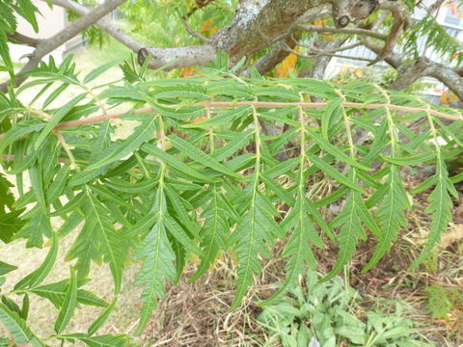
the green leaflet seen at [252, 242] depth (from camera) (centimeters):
29.4
